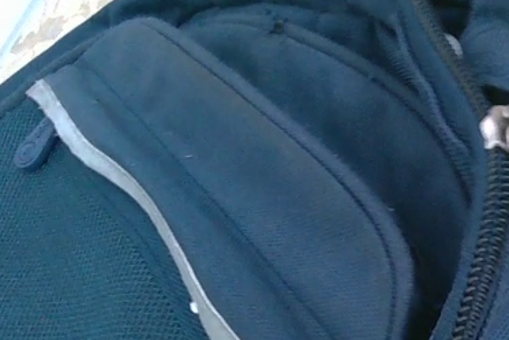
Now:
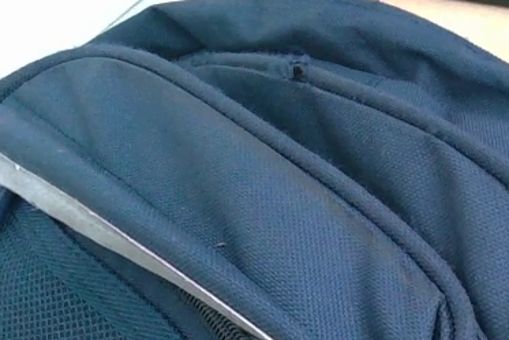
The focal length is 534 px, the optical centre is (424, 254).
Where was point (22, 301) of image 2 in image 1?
out of view
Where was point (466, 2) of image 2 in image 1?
out of view
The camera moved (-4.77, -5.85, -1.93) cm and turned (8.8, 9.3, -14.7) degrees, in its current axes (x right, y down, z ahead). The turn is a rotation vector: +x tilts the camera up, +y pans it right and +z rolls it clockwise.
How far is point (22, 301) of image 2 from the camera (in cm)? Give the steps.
Same point in image 1: out of view, so can't triangulate
Depth by eye ~ 12.6 cm
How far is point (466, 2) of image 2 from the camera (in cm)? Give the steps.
Same point in image 1: out of view, so can't triangulate
Depth by eye ~ 45.0 cm
